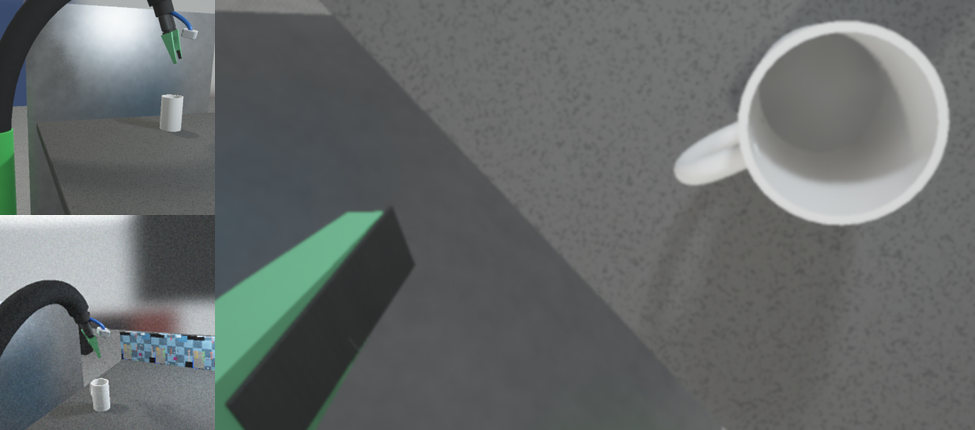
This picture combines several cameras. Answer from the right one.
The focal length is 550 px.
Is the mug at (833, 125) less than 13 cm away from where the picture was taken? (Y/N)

N

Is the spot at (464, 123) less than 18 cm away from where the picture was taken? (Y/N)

N

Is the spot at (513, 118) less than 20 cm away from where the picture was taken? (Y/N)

N

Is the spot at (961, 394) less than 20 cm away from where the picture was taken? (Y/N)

N

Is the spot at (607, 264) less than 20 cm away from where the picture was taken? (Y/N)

N

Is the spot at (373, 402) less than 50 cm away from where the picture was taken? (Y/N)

N

